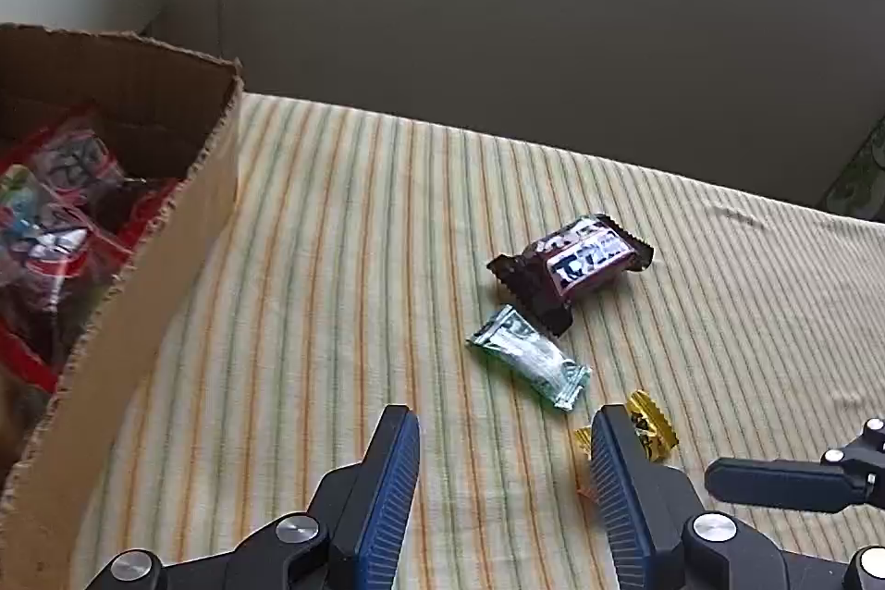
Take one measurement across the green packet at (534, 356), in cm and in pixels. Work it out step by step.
Actual size ≈ 4.5 cm
Opposite edges: (487, 322), (582, 392)
Size in the image = √((582 - 487)² + (392 - 322)²) = 118 px
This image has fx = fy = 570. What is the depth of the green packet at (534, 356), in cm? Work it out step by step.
Distance = focal length · actual size / size in the image = 570 · 4.5 / 118 = 21.7 cm
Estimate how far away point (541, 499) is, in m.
0.180
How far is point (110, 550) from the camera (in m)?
0.120
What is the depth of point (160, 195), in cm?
17.6
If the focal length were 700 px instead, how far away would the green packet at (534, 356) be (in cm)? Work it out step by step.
Distance = focal length · actual size / size in the image = 700 · 4.5 / 118 = 26.7 cm
